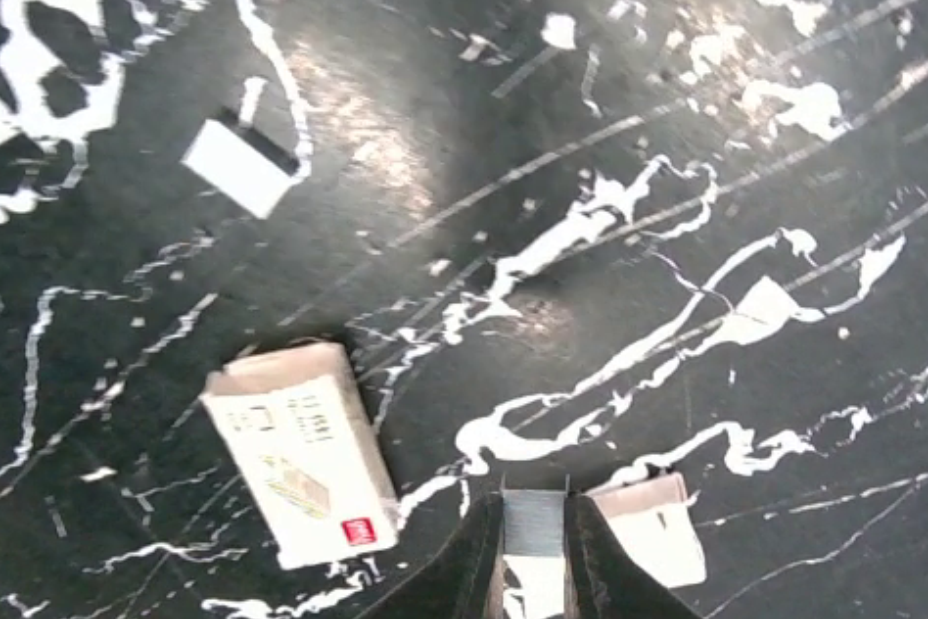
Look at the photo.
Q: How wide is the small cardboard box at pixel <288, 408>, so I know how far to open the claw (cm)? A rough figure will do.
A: Roughly 3cm
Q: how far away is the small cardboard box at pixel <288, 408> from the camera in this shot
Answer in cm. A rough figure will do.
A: Roughly 18cm
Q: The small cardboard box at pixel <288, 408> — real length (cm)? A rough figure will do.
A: Roughly 6cm
